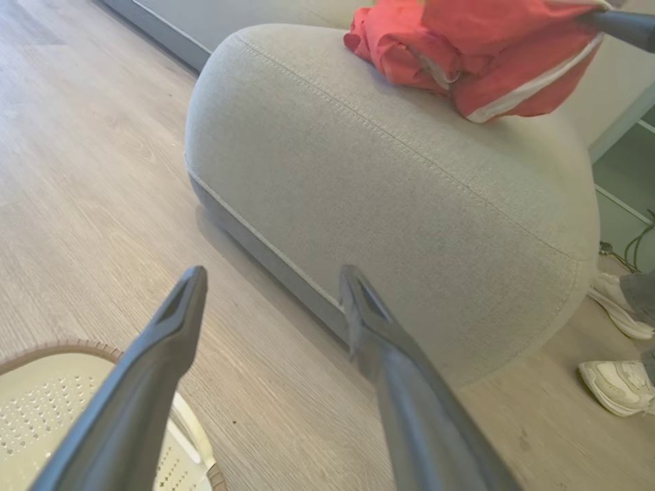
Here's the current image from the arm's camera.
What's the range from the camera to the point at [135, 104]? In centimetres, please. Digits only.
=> 80.9
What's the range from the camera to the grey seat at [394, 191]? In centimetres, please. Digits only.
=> 37.4
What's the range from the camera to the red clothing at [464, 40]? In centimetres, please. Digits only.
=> 34.6
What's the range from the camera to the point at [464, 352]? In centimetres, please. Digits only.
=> 40.7
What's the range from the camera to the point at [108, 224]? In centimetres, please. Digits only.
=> 53.8
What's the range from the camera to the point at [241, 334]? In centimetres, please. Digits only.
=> 51.4
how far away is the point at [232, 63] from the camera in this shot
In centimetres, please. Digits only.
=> 42.6
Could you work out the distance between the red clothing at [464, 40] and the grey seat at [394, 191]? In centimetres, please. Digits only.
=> 16.5
